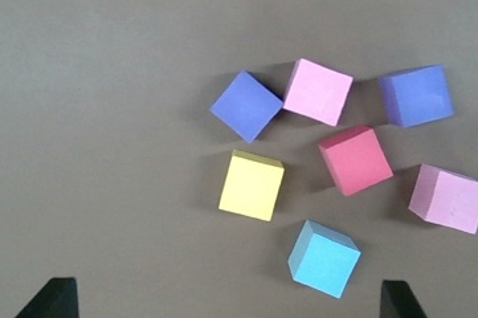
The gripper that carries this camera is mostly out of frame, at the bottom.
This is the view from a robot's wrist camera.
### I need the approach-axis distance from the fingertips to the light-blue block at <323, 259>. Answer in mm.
About 410 mm

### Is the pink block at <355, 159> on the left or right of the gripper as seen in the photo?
Right

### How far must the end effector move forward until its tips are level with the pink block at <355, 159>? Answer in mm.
About 419 mm

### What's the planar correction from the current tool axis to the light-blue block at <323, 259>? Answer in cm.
Right by 8.1 cm and down by 13.7 cm

